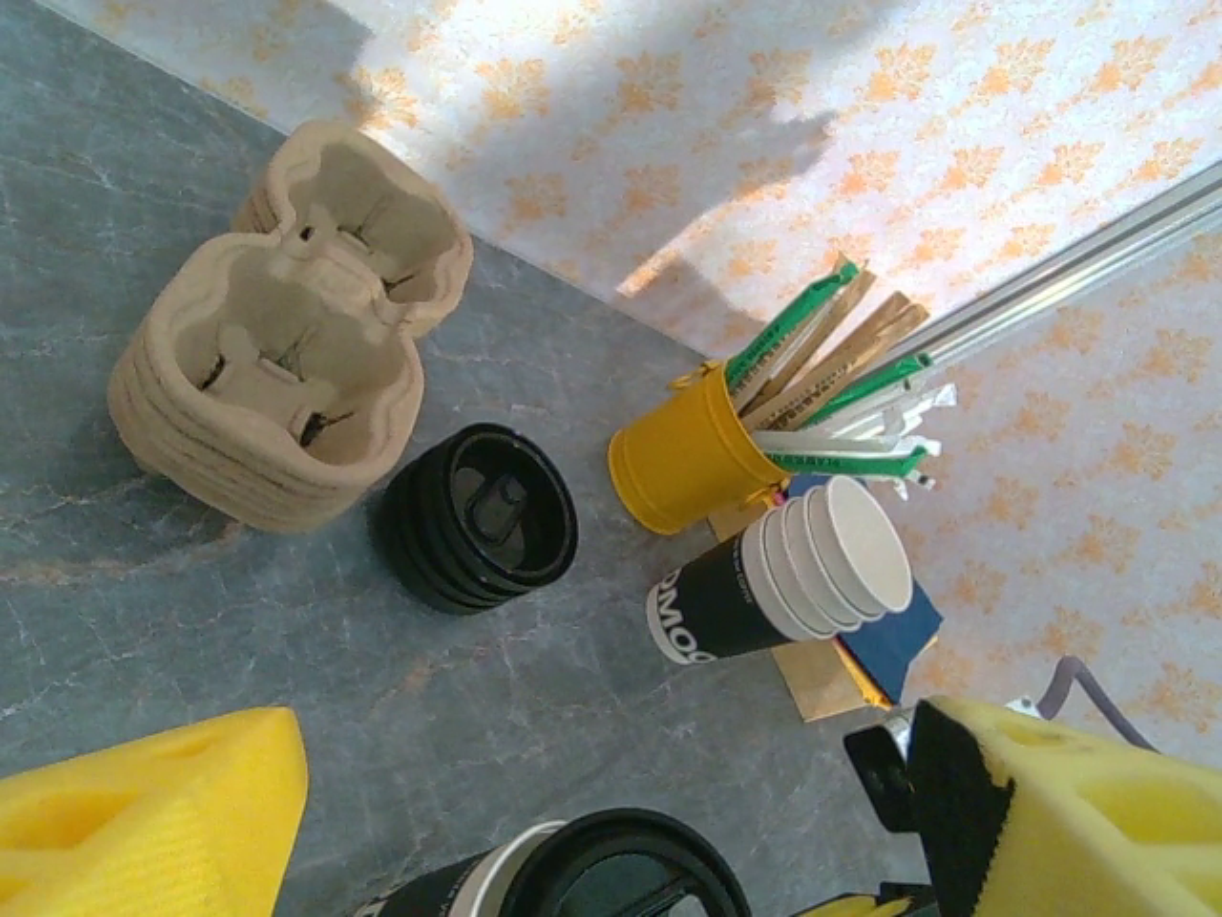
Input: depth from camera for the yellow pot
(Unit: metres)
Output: 0.523
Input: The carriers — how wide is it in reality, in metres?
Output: 0.108
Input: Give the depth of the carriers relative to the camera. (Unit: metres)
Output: 0.344
